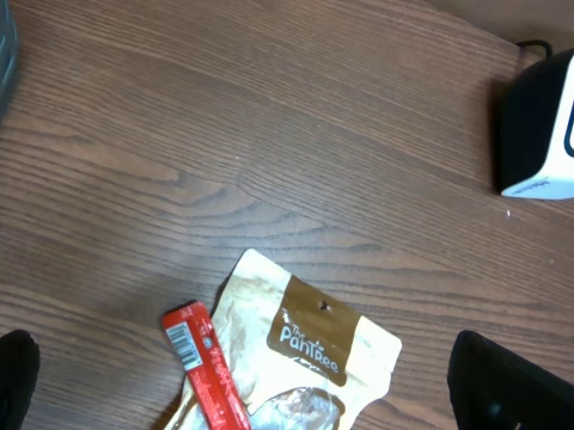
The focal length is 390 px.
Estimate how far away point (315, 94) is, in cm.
35.0
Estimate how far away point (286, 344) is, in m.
0.289
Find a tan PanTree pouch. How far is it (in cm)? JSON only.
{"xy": [311, 356], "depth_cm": 29.2}
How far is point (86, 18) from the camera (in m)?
0.316
